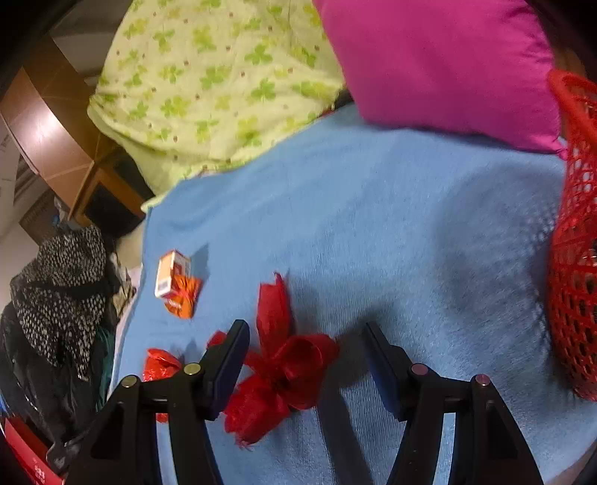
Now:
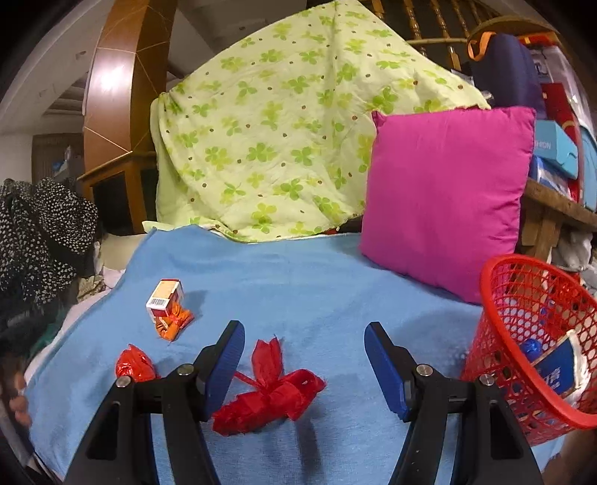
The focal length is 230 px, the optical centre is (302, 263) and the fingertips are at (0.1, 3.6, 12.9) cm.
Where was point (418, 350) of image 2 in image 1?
[479, 237]
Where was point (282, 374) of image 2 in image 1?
[293, 330]
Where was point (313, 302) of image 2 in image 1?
[319, 201]
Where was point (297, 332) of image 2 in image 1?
[306, 254]
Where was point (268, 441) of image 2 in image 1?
[292, 432]
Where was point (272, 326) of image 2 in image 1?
[276, 256]
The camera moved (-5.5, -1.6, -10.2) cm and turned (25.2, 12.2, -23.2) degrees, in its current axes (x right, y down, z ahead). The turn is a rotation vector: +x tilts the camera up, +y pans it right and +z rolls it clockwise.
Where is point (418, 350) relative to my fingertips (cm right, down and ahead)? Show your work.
Same point in image 1: (479, 237)
Lens distortion: too large to triangulate
Depth ≈ 26.6 cm
Right of the camera ≈ 15.6 cm
Down from the camera ≈ 11.8 cm
Offset = (right, down, depth) - fingertips = (15.6, 11.8, 26.6) - (0.1, 3.6, 12.9) = (15.5, 8.2, 13.7) cm
Would the fingertips close on that exact spot? no
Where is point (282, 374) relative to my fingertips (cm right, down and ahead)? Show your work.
Same point in image 1: (293, 330)
Lens distortion: small
Corrected for the turn = (293, 330) rotated by (-25.2, -12.2, 23.2) degrees = (174, 445)
Parallax in x = 174 - 282 = -108 px
Pixels from centre = 174 - 302 = -128 px
Depth = (focal length · move right - pixels from centre · move ahead) / parallax = (230 · (-5.5) - (-128) · (-10.2)) / (-108) = (-1265 - 1305.6) / (-108) = -2570.6 / (-108) = 23.8 cm
Right of the camera ≈ -2.2 cm
Down from the camera ≈ 12.6 cm
Offset = (right, down, depth) - fingertips = (-2.2, 12.6, 23.8) - (0.1, 3.6, 12.9) = (-2.3, 9.0, 10.9) cm
Would the fingertips close on that exact spot? no
